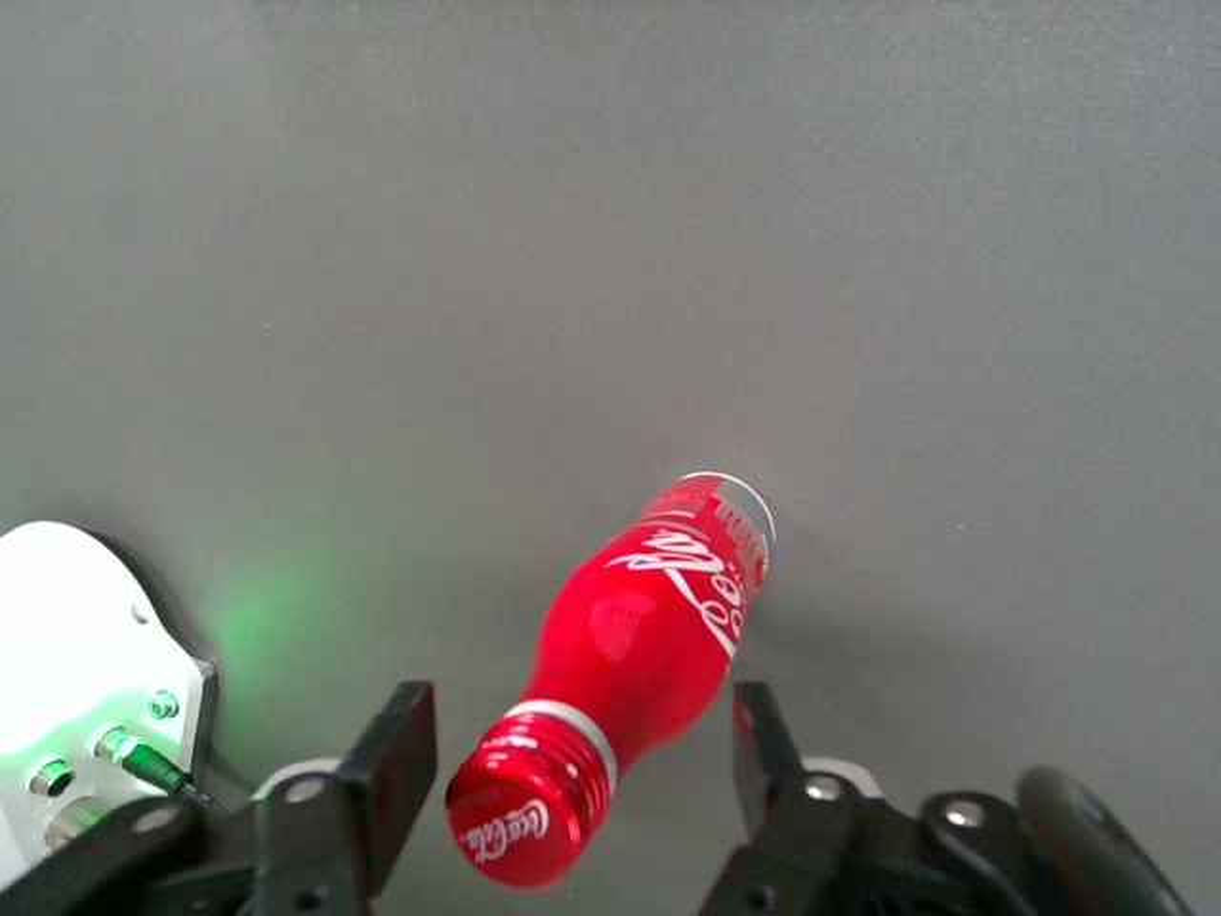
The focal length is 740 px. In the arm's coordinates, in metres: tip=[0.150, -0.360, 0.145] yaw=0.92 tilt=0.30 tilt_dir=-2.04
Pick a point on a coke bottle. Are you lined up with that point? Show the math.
Coke bottle: at (641, 668)
Spot straight below the gripper: (572, 711)
Gap right in the picture ≈ 0.012 m
Gap up in the picture ≈ 0.005 m
Picture right, in the arm's axes = (cos(yaw), sin(yaw)) = (cos(0.92), sin(0.92)) = (0.606, 0.796)
Picture up, in the arm's axes = (-sin(yaw), cos(yaw)) = (-0.796, 0.606)
Move = gap right × picture right + gap up × picture up = 0.012 × (0.606, 0.796) + 0.005 × (-0.796, 0.606) = (0.003, 0.013) m
Goal = tip + move = (0.150, -0.360) + (0.003, 0.013) = (0.153, -0.347) m
Length of the move = √(0.003² + 0.013²) = 0.013 m
Lined up (within 0.02 m)? 0.013 < 0.02, so yes
